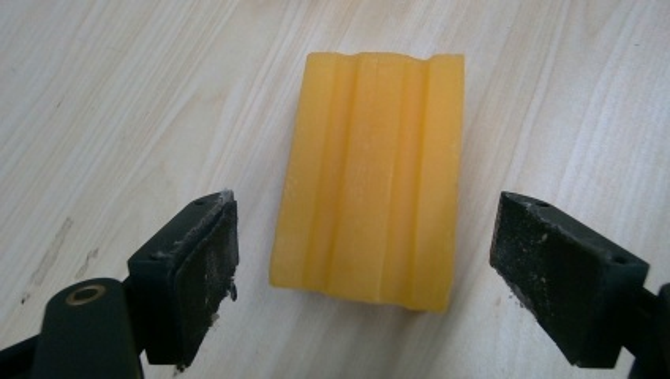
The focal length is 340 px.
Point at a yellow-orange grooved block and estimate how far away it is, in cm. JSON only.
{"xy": [365, 236], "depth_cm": 13.1}
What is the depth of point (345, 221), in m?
0.133
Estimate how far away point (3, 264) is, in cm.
19.6
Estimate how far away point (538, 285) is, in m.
0.080
